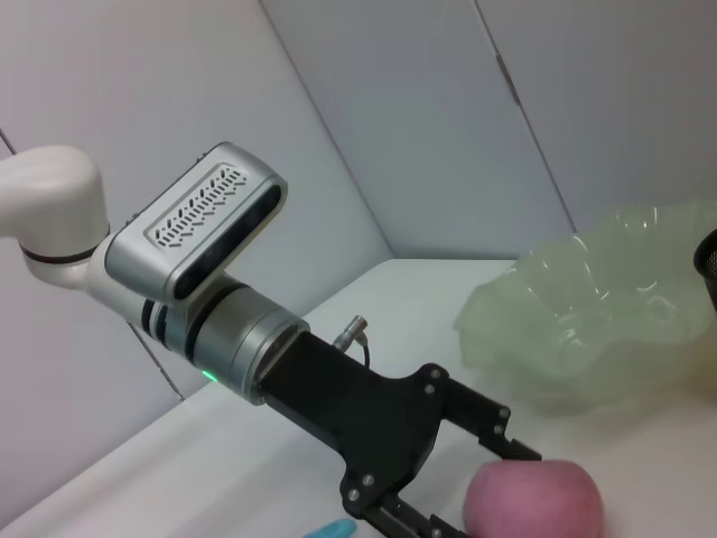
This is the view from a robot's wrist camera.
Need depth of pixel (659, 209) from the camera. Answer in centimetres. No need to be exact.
52 centimetres

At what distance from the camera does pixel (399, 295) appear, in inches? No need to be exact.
32 inches

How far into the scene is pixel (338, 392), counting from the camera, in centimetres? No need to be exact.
35 centimetres

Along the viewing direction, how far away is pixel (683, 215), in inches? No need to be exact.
20 inches

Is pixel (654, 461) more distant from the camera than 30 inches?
no

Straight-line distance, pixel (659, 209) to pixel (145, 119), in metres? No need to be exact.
0.60 metres

